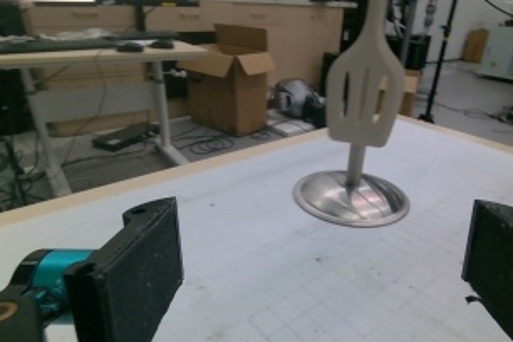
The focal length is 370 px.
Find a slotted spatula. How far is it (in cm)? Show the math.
Pixel: (364, 79)
Edge pixels: (327, 93), (403, 93)
Size in pixels = 403 - 327 = 76 px
Actual size ~ 8.2 cm
Distance from the camera = focal length * actual size / size in pixels = 370 * 8.2 / 76 = 39.9 cm
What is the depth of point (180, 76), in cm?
263.6
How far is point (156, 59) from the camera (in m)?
1.480
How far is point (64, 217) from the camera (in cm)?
40.4
